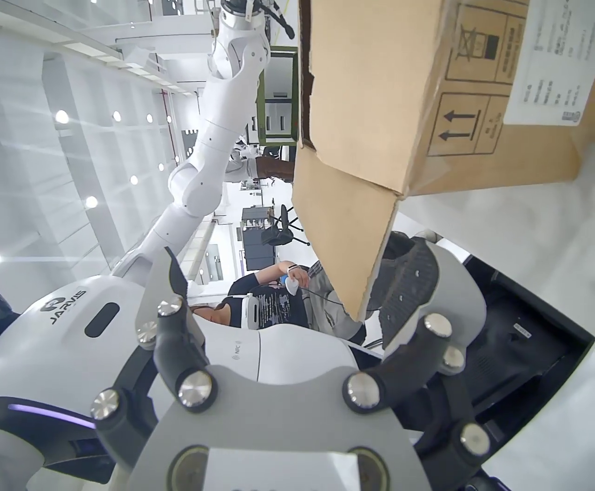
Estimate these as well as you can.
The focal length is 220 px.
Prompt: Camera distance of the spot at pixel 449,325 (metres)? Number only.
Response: 0.066

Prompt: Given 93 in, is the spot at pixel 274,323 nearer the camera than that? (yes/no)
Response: Yes

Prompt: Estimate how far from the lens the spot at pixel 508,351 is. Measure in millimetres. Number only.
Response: 495

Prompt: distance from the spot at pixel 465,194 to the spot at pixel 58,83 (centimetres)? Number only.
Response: 618.6

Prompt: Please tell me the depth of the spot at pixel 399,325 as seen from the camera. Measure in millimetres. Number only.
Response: 77

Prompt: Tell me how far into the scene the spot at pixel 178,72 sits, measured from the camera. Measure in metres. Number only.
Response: 6.012

